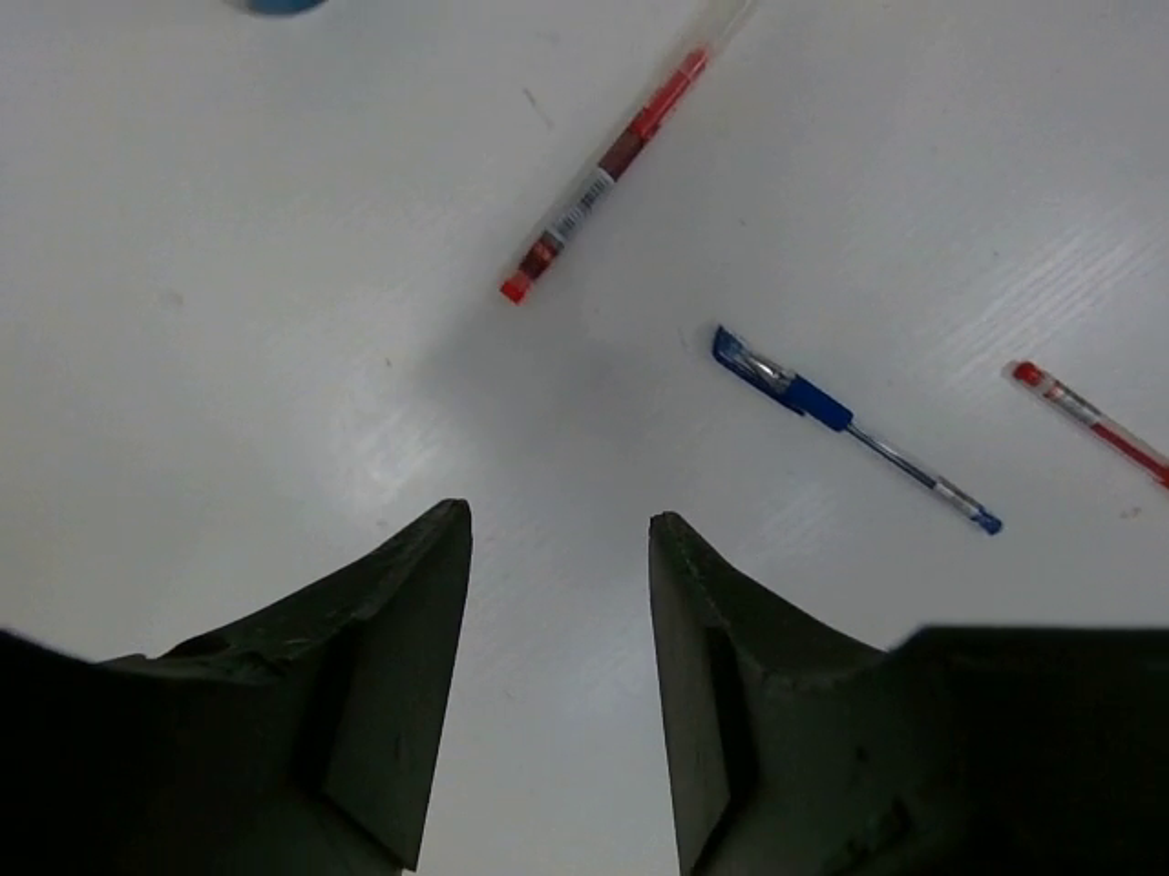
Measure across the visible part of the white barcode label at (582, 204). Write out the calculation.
Actual size: about 3.0 cm
Endpoints: (555, 238), (607, 174)
Size in the image = sqrt((607 - 555)^2 + (238 - 174)^2) = 82 px
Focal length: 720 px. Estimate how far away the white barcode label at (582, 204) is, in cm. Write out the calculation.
Depth = focal length * actual size / size in the image = 720 * 3.0 / 82 = 26.3 cm
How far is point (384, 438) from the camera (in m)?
0.283
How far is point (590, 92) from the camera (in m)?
0.262
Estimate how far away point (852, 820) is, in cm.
4.5
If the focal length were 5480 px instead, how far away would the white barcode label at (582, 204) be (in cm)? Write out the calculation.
Depth = focal length * actual size / size in the image = 5480 * 3.0 / 82 = 200.5 cm
